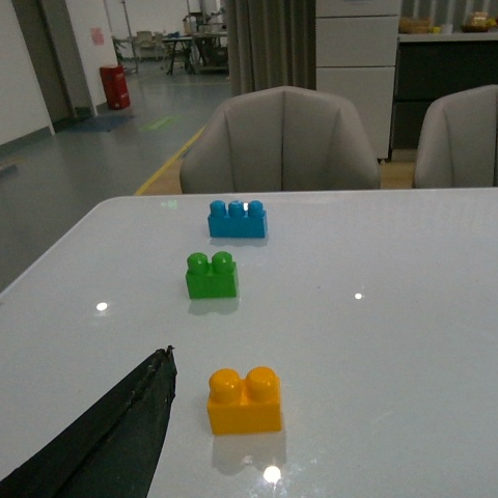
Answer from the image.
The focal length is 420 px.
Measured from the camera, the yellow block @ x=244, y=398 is 0.357 meters away.
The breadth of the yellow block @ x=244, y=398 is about 0.063 meters.
